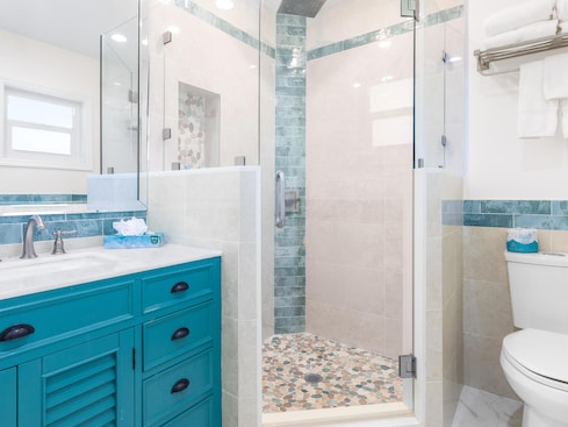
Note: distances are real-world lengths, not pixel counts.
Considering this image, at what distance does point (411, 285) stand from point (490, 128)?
1.09 m

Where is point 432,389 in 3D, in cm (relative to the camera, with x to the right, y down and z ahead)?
(66, 78, 165)

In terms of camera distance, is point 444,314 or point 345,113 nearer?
point 444,314

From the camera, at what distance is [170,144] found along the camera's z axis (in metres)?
1.88

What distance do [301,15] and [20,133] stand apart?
1.67 meters

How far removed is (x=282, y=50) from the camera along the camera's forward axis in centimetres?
222

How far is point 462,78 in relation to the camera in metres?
2.17

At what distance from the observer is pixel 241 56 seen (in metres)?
1.96

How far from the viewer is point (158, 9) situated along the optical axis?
1.89 m

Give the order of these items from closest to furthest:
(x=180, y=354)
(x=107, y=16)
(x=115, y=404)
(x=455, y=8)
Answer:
(x=115, y=404), (x=180, y=354), (x=107, y=16), (x=455, y=8)

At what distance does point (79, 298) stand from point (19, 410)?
305 millimetres

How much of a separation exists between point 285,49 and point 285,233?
119 centimetres

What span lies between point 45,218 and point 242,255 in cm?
87

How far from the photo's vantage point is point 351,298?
2.56 meters

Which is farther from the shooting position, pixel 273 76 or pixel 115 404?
pixel 273 76

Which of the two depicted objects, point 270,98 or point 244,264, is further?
point 270,98

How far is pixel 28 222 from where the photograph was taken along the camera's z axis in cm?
143

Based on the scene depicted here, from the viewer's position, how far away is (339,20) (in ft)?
7.48

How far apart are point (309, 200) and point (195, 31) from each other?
51.4 inches

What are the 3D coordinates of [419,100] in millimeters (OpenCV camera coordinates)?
(667, -557, 1782)

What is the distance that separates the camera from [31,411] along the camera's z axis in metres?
0.94

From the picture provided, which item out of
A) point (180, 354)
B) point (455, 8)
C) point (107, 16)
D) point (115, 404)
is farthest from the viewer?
point (455, 8)

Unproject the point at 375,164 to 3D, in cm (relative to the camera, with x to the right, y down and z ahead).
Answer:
(61, -33, 241)
